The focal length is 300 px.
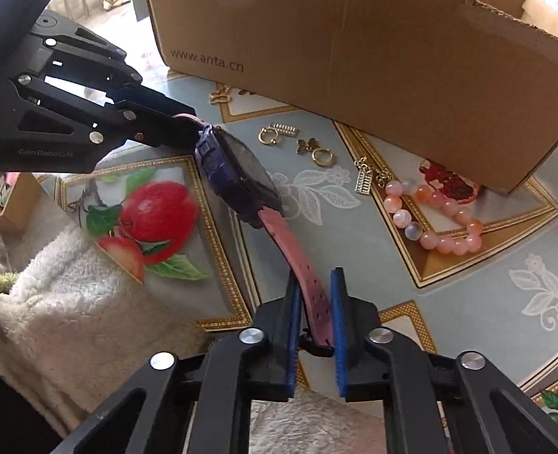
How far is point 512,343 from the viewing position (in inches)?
4.54

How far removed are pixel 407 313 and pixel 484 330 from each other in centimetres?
4.7

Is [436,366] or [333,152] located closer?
[436,366]

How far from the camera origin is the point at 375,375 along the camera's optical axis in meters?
0.06

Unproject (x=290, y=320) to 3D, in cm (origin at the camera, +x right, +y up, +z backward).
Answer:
(0.3, -2.9, -8.7)

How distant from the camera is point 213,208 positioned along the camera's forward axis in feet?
0.54

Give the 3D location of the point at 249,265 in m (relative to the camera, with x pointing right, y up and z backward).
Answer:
(-0.015, -0.020, -0.149)

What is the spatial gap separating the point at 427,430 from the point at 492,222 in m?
0.16

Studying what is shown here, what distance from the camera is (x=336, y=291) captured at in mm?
103

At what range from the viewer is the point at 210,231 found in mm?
159

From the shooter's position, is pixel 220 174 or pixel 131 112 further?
pixel 131 112

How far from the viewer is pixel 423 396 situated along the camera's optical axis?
0.164 ft

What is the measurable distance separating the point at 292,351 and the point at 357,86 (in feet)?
0.51

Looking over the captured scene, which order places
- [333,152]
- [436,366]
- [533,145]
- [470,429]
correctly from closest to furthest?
[470,429], [436,366], [533,145], [333,152]

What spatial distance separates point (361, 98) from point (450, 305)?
0.14 m

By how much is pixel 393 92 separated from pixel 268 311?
0.14m

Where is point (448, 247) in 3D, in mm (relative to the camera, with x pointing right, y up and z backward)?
(94, -13, -146)

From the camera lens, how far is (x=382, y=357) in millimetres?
67

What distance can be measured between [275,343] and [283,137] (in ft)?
0.49

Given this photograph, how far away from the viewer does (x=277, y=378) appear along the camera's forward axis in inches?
2.56

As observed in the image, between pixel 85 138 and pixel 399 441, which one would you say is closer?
pixel 399 441

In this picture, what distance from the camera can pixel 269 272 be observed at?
0.15m

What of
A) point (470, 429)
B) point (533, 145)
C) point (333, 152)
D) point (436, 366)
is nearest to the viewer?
point (470, 429)
